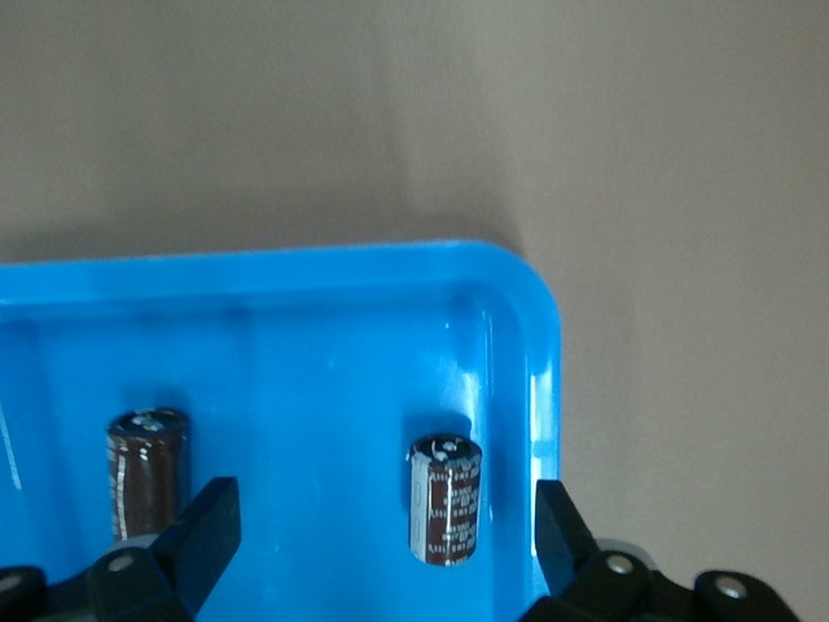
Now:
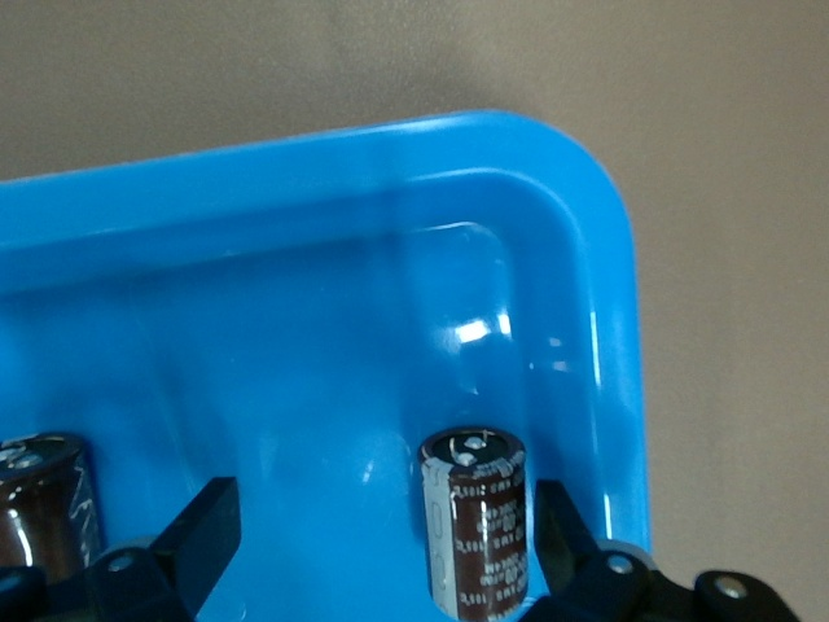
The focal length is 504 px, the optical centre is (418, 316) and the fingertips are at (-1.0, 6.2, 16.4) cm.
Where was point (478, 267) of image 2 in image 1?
[463, 331]
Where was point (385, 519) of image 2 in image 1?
[382, 492]
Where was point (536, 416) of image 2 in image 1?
[493, 432]
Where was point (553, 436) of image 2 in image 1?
[503, 447]
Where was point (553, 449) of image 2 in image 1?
[502, 455]
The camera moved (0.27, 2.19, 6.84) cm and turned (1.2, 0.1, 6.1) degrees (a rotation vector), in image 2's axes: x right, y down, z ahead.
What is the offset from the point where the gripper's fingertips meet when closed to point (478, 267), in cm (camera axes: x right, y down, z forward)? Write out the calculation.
Match in image 1: (463, 331)
Lens distortion: small
Corrected for the turn = (463, 331) rotated by (-1.2, -0.1, -6.1) degrees = (464, 337)
Shift in y = 337 − 267 = 70 px
Pixels from centre = 337 − 316 = 21 px
Depth = (focal length × move down − pixels from centre × move ahead) / shift = (504 × 2.19 − 21 × 6.84) / 70 = (1103.76 − 143.64) / 70 = 960.12 / 70 = 13.7 cm
Right of the camera = (x − centre x) × depth / focal length = (478 − 418) × 13.7 / 504 = 1.6 cm
Down from the camera = (y − centre y) × depth / focal length = (267 − 316) × 13.7 / 504 = -1.3 cm
From the fingertips = (right, down, depth) − fingertips = (1.6, -1.3, 13.7) − (-1.0, 6.2, 16.4) = (2.6, -7.5, -2.7) cm
Would the fingertips close on that exact spot? no
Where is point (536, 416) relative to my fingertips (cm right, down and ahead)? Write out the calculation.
Match in image 1: (493, 432)
Lens distortion: small
Corrected for the turn = (493, 432) rotated by (-1.2, -0.1, -6.1) degrees = (505, 434)
Shift in x = 505 − 536 = -31 px
Pixels from centre = 505 − 418 = 87 px
Depth = (focal length × move right − pixels from centre × move ahead) / shift = (504 × 0.27 − 87 × 6.84) / (-31) = (136.08 − 595.08) / (-31) = -459 / (-31) = 14.8 cm
Right of the camera = (x − centre x) × depth / focal length = (536 − 418) × 14.8 / 504 = 3.5 cm
Down from the camera = (y − centre y) × depth / focal length = (416 − 316) × 14.8 / 504 = 2.9 cm
From the fingertips = (right, down, depth) − fingertips = (3.5, 2.9, 14.8) − (-1.0, 6.2, 16.4) = (4.5, -3.3, -1.6) cm
Would the fingertips close on that exact spot? no
